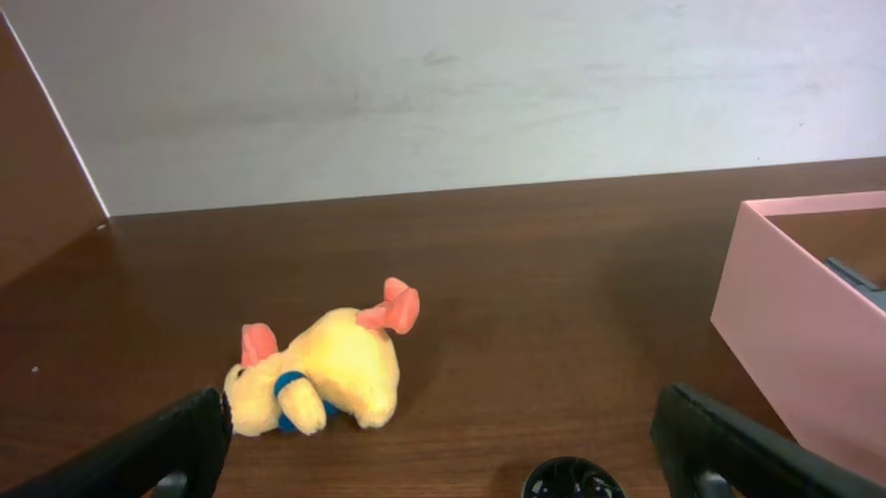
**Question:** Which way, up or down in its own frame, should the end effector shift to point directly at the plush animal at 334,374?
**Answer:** Down

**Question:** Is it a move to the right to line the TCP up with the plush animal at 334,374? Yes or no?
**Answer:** No

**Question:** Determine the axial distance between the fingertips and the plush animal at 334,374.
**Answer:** 152 mm

